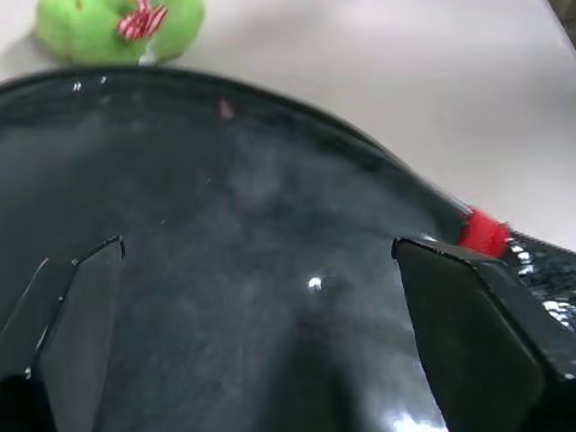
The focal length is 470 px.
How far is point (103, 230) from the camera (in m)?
0.13
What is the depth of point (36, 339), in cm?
6.2
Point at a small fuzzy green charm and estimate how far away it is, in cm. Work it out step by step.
Pixel: (143, 19)
Endpoints: (36, 14), (204, 14)
Size in the image = 204 − 36 = 168 px
True size ≈ 7.6 cm
Depth = focal length × true size / size in the image = 470 × 7.6 / 168 = 21.3 cm
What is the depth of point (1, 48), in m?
0.21
